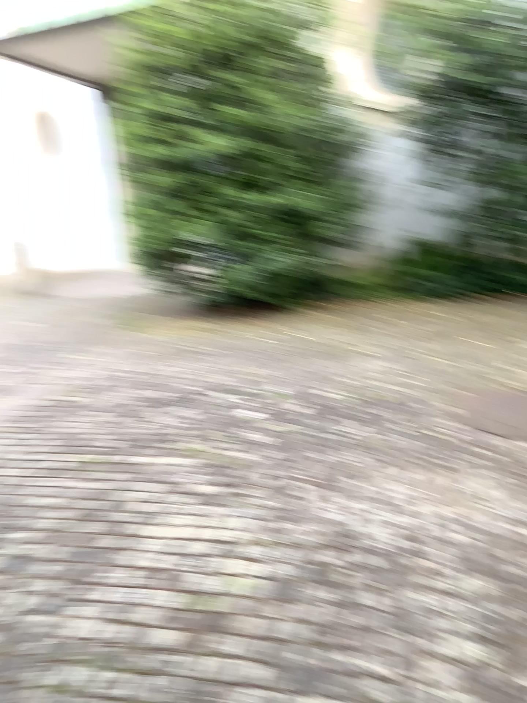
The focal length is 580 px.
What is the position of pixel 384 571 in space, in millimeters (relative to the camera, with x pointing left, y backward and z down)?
(-465, -2270, 860)

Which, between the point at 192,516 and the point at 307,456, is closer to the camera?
the point at 192,516

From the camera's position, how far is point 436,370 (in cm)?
475

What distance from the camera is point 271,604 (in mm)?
2154

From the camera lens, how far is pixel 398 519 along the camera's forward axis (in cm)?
262

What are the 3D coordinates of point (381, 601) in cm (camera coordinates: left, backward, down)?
(-42, -210, 91)

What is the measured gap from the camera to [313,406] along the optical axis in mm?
4168

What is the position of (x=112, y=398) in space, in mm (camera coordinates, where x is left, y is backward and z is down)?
(1241, -4777, 398)

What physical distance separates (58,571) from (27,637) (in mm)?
395

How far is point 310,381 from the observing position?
15.4 feet

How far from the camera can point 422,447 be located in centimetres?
333

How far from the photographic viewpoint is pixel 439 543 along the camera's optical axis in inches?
94.6

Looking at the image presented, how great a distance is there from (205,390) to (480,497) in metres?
2.52

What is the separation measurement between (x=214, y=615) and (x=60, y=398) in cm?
323

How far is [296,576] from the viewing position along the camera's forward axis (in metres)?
2.30

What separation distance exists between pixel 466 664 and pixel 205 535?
1245 mm

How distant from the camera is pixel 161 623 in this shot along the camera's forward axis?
6.95 ft

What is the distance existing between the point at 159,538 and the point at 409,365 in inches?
115

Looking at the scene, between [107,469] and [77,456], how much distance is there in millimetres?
353
